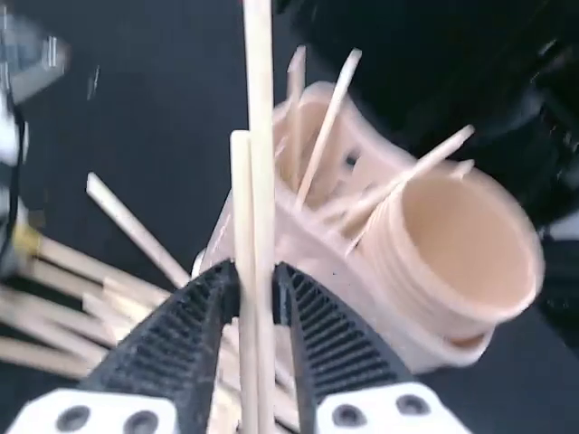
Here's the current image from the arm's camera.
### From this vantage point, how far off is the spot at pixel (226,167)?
Roughly 371 millimeters

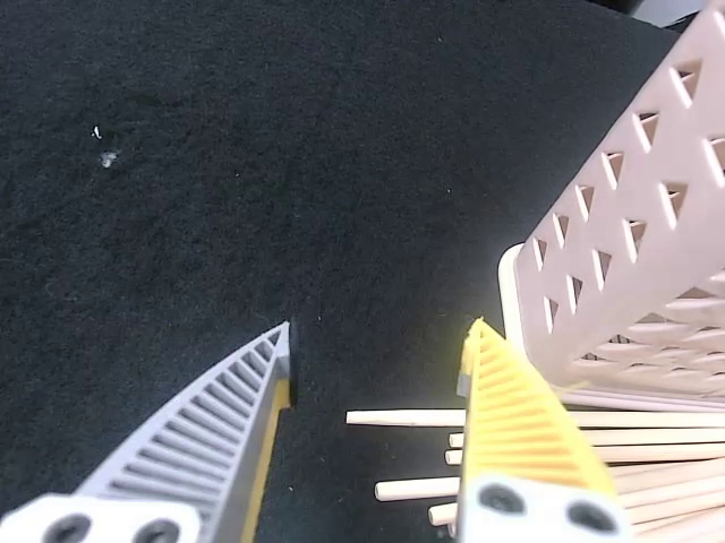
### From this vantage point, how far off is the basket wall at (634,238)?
Roughly 142 millimeters

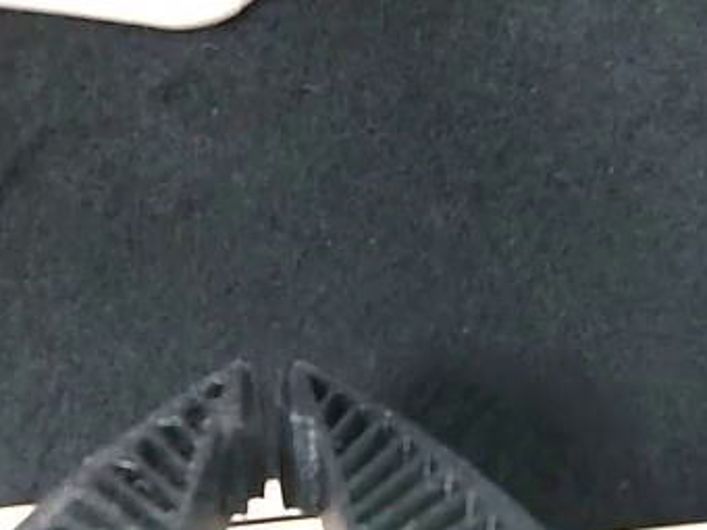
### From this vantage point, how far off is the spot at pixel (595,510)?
Roughly 154 millimeters

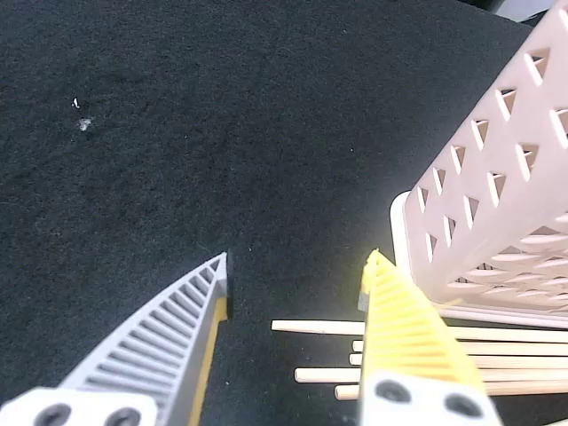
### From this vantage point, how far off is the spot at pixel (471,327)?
Roughly 200 millimeters

